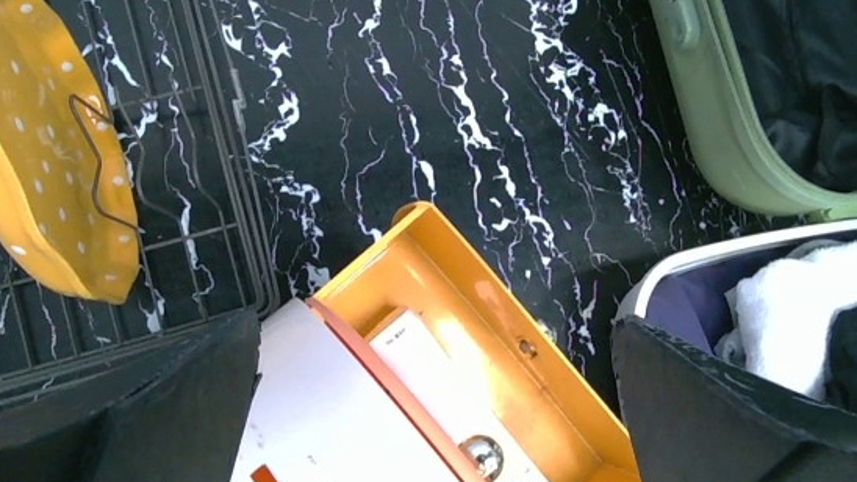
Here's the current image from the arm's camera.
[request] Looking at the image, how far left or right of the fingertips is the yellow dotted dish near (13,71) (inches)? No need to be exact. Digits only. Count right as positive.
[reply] -9
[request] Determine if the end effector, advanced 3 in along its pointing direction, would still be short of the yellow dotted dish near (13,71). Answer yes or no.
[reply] yes
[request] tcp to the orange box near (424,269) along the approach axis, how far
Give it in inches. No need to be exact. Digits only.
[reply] 7
